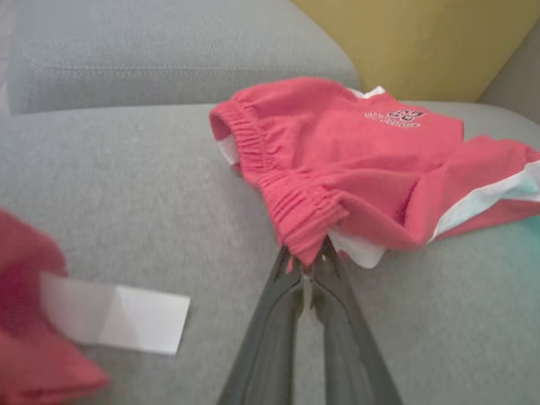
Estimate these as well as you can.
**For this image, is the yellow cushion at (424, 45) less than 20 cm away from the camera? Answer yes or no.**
no

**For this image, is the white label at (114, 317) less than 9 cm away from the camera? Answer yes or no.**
no

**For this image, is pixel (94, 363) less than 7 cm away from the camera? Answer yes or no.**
no

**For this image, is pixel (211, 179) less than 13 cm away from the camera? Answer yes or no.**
no

